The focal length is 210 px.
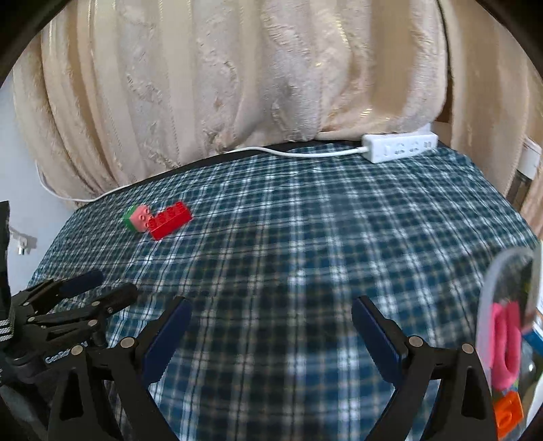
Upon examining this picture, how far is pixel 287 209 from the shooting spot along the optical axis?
10.07 inches

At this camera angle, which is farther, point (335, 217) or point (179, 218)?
point (179, 218)

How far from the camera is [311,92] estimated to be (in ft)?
0.894

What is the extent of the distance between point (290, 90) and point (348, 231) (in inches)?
9.54

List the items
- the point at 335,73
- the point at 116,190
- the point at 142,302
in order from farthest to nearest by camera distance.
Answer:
1. the point at 116,190
2. the point at 335,73
3. the point at 142,302

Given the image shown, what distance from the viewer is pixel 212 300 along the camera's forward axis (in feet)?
0.592

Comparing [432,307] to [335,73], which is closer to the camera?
[432,307]

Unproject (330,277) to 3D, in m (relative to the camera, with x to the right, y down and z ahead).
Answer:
(0.051, 0.034, 0.176)

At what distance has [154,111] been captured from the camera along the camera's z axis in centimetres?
34.1

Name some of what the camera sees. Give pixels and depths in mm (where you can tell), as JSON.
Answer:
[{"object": "white power strip", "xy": [400, 145], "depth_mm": 290}, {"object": "clear container", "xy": [509, 322]}, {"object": "red brick", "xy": [170, 219], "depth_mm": 263}]

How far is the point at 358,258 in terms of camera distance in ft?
0.605

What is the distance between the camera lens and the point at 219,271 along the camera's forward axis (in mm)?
205

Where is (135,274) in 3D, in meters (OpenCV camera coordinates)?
(-0.175, 0.046, 0.223)

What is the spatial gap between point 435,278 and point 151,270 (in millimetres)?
307

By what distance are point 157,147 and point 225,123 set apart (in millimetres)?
185

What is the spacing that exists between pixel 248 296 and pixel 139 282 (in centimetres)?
14.2

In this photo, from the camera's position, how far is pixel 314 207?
0.249 metres

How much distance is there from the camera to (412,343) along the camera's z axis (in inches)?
2.45
